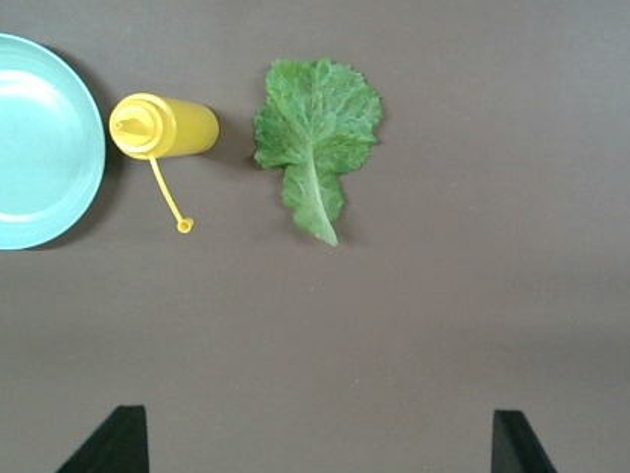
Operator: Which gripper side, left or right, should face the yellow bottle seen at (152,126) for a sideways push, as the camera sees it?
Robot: Left.
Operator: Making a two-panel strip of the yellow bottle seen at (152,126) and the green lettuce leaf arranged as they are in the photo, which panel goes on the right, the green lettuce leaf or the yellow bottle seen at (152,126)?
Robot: The green lettuce leaf.
